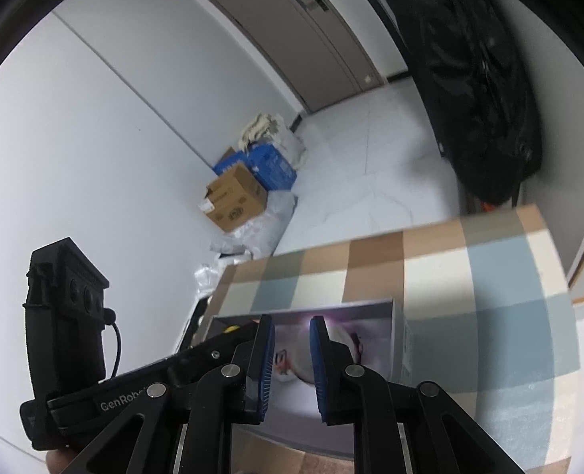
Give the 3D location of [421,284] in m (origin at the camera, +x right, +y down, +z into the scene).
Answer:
(0.112, 0.039, 0.190)

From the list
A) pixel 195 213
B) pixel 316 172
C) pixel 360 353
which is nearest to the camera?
pixel 360 353

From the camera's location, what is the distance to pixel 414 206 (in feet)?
2.650

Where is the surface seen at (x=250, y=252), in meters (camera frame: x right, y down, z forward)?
(-0.194, 0.070, 1.148)

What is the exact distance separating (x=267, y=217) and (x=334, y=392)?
107.4 cm

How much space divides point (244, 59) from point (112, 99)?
1396 millimetres

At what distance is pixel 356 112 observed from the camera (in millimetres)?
1691

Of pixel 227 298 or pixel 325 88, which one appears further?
pixel 325 88

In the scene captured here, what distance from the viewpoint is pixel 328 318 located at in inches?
6.73

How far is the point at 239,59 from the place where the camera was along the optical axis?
1.730 metres

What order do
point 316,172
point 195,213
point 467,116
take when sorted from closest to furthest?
point 467,116, point 195,213, point 316,172

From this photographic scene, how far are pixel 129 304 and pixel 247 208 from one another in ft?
2.241

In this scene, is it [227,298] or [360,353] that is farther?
[227,298]

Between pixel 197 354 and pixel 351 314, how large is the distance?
0.103 meters

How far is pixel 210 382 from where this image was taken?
0.065m

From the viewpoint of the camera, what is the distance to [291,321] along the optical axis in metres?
0.192

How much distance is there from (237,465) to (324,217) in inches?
38.57

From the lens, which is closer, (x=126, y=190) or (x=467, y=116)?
(x=467, y=116)

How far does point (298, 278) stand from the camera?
11.37 inches

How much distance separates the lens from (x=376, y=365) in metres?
0.158

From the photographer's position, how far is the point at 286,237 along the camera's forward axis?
1.129 m

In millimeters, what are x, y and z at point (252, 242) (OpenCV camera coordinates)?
(-171, 25, 1064)

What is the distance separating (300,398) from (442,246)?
0.188 m
